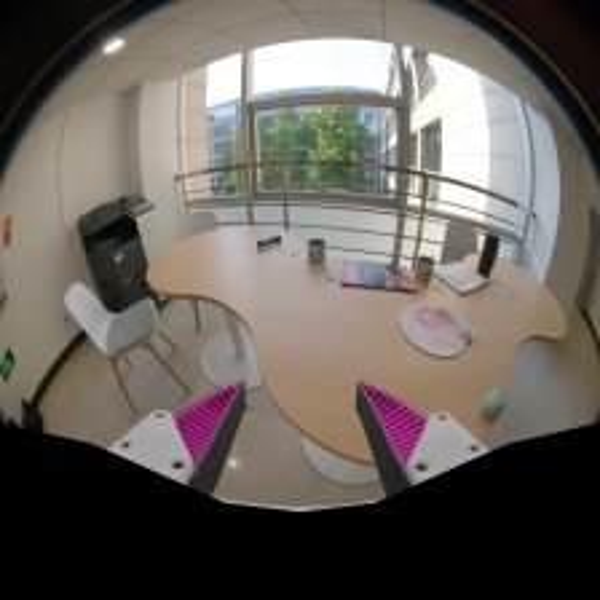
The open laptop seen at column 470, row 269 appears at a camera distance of 910 mm.
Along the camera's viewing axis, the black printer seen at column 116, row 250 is 1374 mm out.
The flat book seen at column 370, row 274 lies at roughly 867 mm from the camera.
